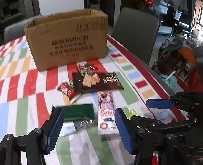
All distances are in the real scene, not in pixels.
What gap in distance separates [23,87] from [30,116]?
10.9cm

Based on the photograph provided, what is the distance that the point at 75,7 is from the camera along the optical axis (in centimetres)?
113.6

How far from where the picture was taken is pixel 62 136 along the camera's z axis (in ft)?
0.58

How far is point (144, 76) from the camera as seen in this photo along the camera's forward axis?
0.32 meters

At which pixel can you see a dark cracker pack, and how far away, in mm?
(97, 80), 257 mm

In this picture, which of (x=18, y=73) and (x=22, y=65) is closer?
(x=18, y=73)

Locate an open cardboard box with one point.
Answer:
(66,38)

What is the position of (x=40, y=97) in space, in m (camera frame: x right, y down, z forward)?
(-0.156, 0.038, 0.238)

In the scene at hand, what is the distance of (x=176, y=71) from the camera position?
50.8 centimetres

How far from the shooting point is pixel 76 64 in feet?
1.09

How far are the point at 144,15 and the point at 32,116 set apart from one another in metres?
0.84

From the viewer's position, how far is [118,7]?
6.915ft

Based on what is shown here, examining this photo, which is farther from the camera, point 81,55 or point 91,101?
point 81,55

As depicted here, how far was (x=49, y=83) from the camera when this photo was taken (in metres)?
0.27

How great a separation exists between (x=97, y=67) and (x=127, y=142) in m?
0.28

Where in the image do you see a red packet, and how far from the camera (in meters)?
(68, 91), 0.235 meters

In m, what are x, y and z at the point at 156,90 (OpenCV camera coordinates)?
(0.162, 0.023, 0.279)

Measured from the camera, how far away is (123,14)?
0.72 meters

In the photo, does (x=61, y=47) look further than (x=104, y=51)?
No

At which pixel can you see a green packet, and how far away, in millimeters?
(77,112), 203 millimeters

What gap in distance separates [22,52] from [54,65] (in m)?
0.25

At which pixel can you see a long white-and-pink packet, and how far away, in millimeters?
(106, 112), 200 millimeters
